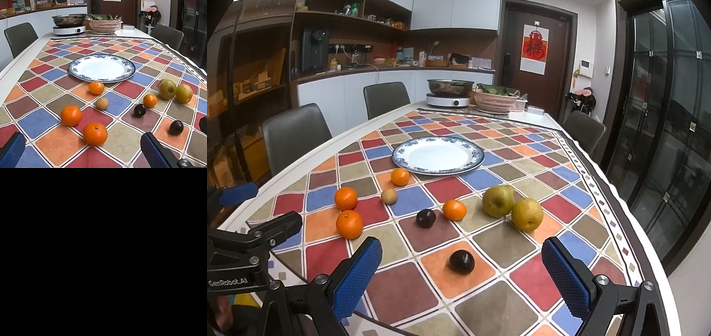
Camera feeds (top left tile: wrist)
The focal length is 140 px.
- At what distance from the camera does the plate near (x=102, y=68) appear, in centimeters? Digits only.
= 47.1
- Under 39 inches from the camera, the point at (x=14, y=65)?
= Yes
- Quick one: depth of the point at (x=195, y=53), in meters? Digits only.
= 1.563
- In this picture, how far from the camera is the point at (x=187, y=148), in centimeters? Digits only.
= 21.1
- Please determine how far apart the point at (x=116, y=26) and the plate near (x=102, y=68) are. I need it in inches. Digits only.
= 24.7
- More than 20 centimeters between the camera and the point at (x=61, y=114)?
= Yes
